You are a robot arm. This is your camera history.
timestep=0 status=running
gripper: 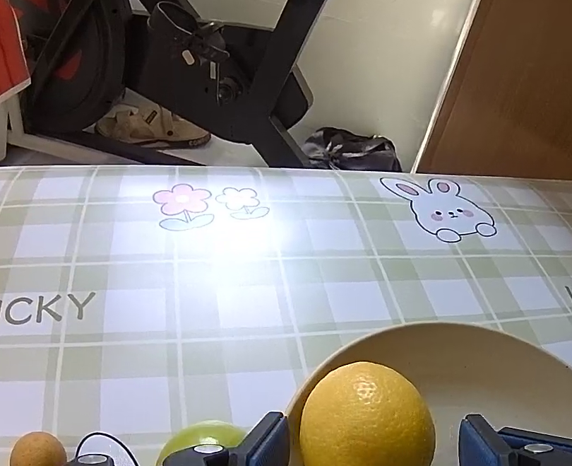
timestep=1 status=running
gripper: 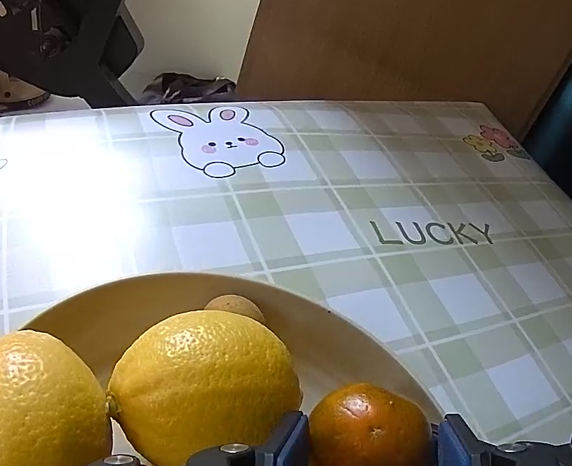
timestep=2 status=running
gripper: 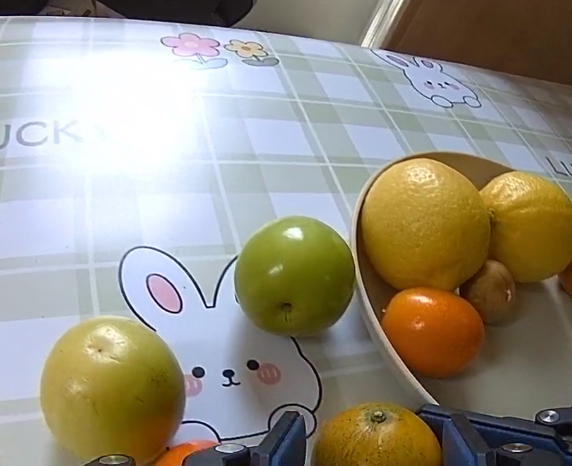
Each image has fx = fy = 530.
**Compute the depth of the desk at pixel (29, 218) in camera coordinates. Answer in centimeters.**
20.6cm.

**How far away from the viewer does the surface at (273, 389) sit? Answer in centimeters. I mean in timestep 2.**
18.7cm.

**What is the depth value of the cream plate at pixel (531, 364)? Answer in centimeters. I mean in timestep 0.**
25.3cm.

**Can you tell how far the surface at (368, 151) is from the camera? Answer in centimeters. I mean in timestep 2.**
30.7cm.

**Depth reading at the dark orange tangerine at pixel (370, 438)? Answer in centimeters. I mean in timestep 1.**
13.7cm.

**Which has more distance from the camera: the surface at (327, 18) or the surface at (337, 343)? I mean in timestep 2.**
The surface at (327, 18).

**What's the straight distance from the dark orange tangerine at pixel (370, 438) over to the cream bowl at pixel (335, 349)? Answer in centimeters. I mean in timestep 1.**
7.5cm.

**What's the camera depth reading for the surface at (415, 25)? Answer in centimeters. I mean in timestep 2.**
58.0cm.

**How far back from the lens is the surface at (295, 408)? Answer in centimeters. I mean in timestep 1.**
16.2cm.

